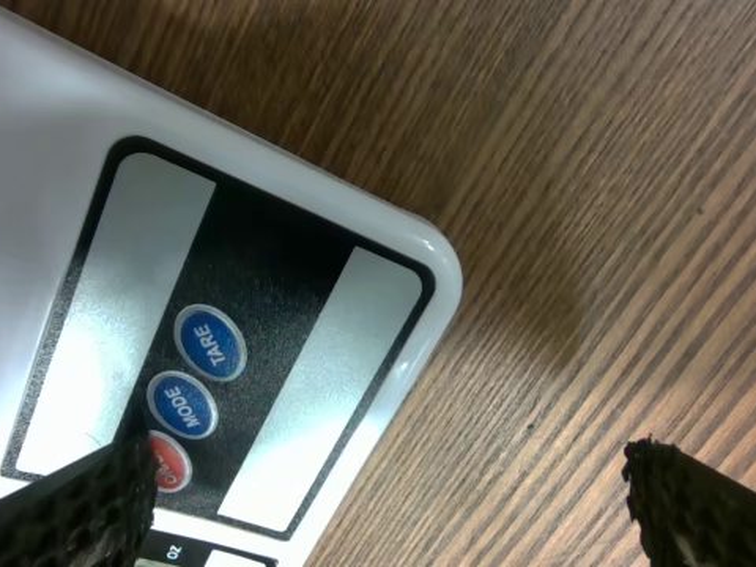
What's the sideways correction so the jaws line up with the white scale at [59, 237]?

left: 0.052 m

